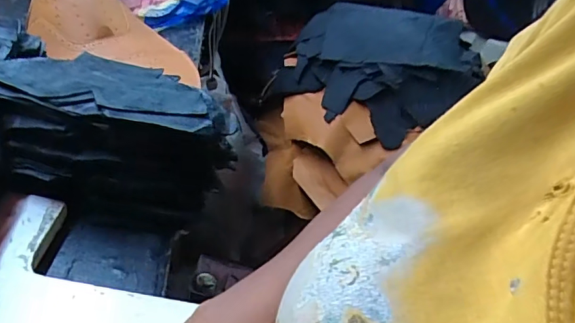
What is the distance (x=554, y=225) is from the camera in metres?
0.17

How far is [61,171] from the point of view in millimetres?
372

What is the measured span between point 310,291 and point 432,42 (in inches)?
37.57

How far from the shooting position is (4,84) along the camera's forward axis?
36.6 cm

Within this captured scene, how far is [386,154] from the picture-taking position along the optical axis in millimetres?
1014

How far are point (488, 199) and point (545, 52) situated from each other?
0.202 feet

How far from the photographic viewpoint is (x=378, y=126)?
3.293 feet

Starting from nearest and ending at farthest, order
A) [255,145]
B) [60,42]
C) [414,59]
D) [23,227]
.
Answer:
[23,227], [60,42], [414,59], [255,145]

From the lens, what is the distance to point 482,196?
0.20 meters

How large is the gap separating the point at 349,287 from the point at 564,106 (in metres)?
0.10

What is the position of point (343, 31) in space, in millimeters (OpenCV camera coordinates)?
(112, -274, 1066)

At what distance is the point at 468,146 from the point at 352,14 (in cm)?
96.6

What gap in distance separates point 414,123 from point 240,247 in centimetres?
54.6

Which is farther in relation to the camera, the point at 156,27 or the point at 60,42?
the point at 156,27

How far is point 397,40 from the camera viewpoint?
3.529 ft

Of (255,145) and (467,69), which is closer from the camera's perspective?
(467,69)

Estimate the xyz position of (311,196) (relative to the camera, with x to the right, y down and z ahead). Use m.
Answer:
(0.047, 0.076, 1.064)

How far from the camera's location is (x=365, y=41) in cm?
105.8

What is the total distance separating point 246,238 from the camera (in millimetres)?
1293

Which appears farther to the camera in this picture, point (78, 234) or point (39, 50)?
point (39, 50)

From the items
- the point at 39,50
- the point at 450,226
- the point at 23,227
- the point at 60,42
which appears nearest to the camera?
the point at 450,226

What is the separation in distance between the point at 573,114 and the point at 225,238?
3.638ft

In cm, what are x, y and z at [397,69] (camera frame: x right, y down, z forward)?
(21.1, -18.3, 101.6)
